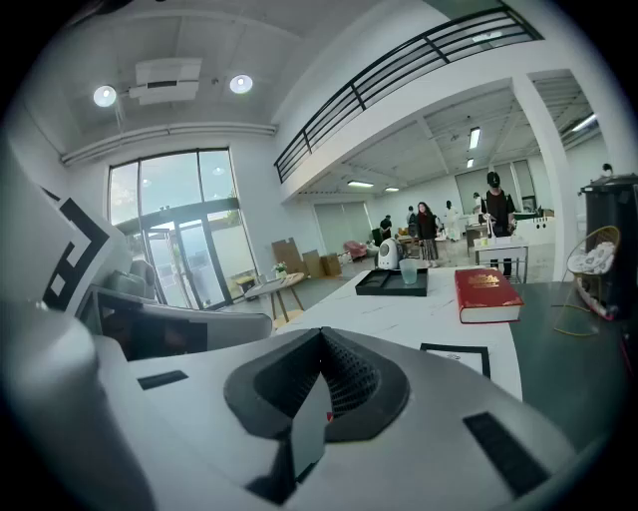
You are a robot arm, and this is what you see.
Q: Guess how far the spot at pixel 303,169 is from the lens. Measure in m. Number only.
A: 3.12
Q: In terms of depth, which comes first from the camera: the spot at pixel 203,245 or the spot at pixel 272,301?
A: spot at pixel 272,301
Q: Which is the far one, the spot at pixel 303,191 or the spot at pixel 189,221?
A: spot at pixel 303,191
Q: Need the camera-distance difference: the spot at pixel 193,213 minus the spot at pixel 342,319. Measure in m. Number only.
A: 2.55
